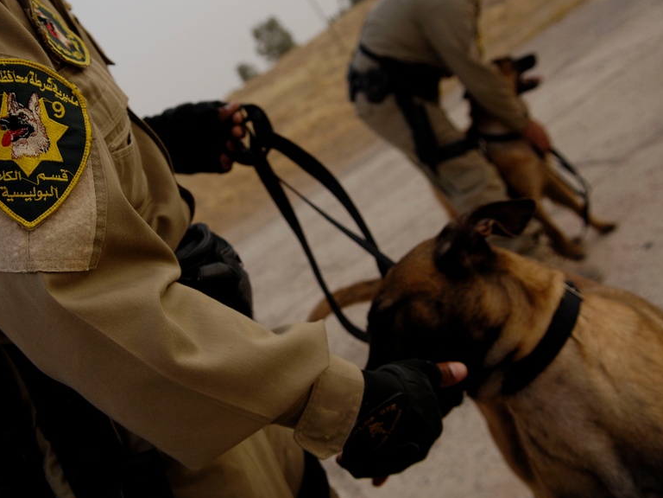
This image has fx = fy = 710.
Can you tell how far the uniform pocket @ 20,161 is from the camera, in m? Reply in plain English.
Estimated at 0.541 meters.
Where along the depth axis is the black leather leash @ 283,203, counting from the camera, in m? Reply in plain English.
Depth: 1.007 meters.
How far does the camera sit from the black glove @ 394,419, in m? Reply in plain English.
Roughly 0.653 meters from the viewpoint.
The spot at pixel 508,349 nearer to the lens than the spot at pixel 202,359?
no
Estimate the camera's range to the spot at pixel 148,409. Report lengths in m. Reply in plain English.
0.576 meters.
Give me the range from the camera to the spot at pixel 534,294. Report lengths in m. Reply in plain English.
The spot at pixel 534,294 sits about 0.961 meters away.
